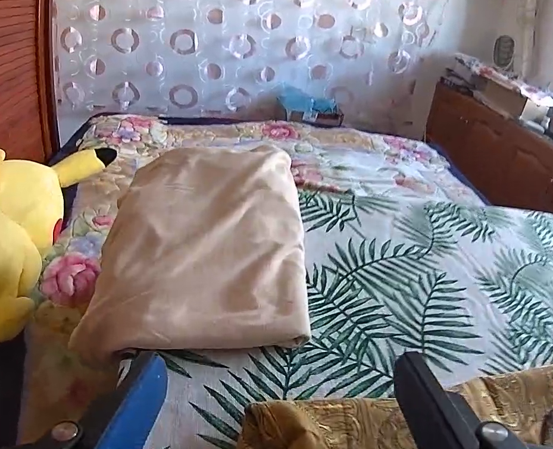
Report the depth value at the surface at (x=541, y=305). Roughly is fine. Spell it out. Thirty centimetres.
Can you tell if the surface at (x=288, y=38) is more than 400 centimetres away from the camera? Nope.
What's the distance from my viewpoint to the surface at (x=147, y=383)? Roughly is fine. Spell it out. Nine centimetres.
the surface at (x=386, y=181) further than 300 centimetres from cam Nope.
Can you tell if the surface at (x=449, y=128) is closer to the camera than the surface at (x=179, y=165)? Nope.
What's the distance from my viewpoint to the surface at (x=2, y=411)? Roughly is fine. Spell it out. Thirty-three centimetres.
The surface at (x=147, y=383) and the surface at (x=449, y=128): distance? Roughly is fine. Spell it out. Two hundred thirty-four centimetres.
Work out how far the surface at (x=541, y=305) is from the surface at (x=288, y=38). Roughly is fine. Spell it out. One hundred ninety-two centimetres.
